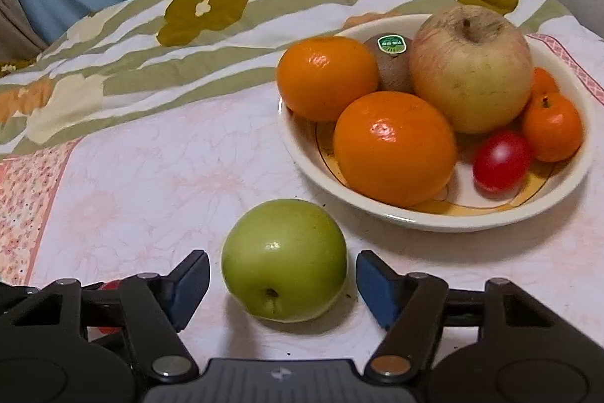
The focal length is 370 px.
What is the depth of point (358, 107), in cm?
17.6
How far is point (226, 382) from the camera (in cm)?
5.4
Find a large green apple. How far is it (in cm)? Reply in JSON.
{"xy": [284, 257], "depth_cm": 12.4}
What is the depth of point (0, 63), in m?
1.131
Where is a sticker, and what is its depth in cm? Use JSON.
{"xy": [392, 43], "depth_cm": 22.6}
